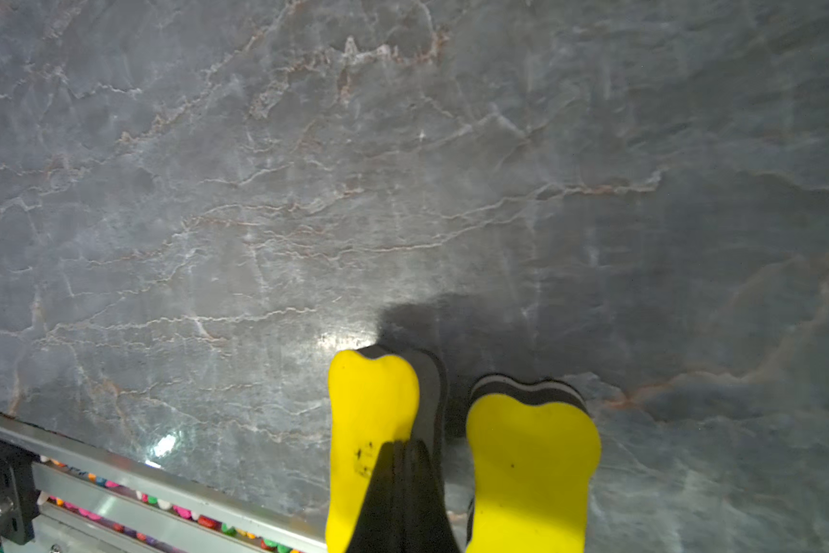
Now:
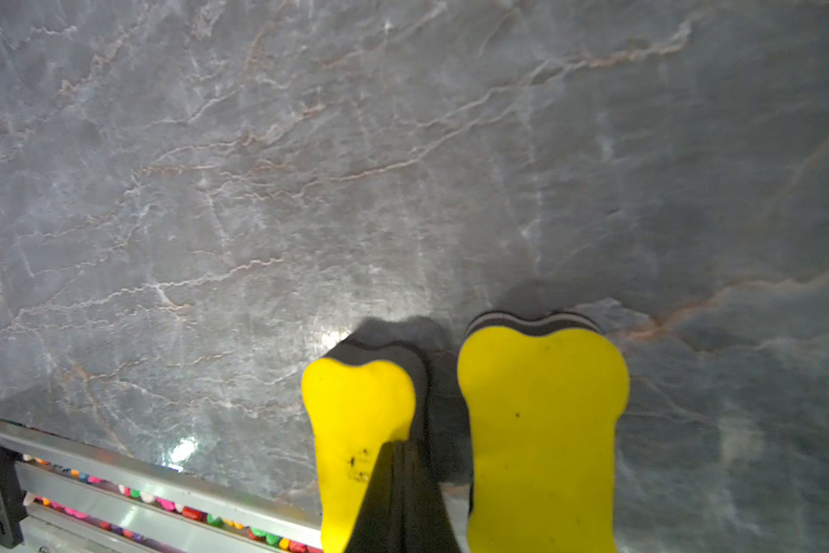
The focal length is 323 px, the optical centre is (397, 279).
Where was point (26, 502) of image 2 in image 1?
[40, 502]
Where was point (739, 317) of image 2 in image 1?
[689, 398]
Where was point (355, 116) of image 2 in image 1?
[389, 202]
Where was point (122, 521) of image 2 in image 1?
[137, 525]
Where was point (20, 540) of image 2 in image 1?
[31, 537]
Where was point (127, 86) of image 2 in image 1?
[185, 146]
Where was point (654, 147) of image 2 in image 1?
[630, 261]
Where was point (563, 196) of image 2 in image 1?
[557, 289]
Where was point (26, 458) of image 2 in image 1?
[43, 459]
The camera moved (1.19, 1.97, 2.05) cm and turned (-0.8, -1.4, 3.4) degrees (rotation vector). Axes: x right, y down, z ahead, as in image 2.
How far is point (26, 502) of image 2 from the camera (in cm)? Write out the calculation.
Match in image 1: (40, 502)
Lens distortion: small, but non-square pixels can throw off triangulation
Estimated depth ≈ 22.9 cm
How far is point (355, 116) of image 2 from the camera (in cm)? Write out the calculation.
Match in image 1: (389, 202)
Lens distortion: small, but non-square pixels can throw off triangulation
Estimated depth ≈ 10.5 cm
